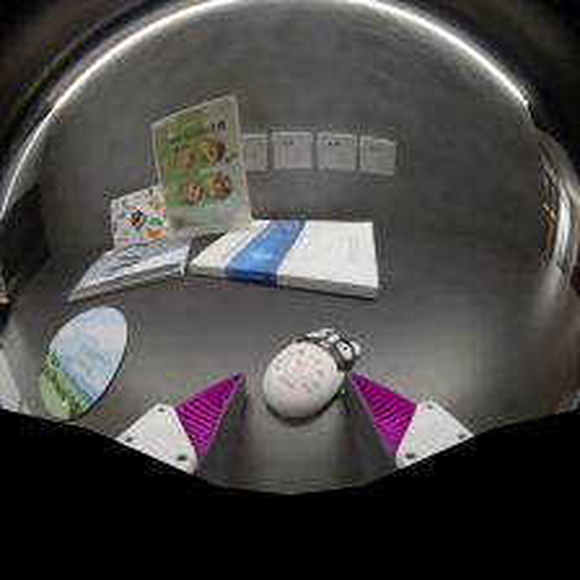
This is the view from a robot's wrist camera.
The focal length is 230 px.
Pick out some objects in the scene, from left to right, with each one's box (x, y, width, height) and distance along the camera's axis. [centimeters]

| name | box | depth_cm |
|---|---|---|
| gray booklet | [67, 238, 125, 65] | 39.6 |
| white patterned card | [111, 186, 60, 63] | 49.1 |
| white wall socket | [117, 404, 80, 70] | 7.0 |
| white and blue book | [189, 220, 189, 78] | 36.0 |
| white wall socket | [241, 135, 26, 36] | 44.2 |
| white panda kitchen timer | [262, 329, 98, 88] | 14.7 |
| white wall socket | [272, 132, 41, 36] | 44.7 |
| white wall socket | [318, 132, 39, 39] | 44.6 |
| white wall socket | [360, 137, 36, 39] | 44.5 |

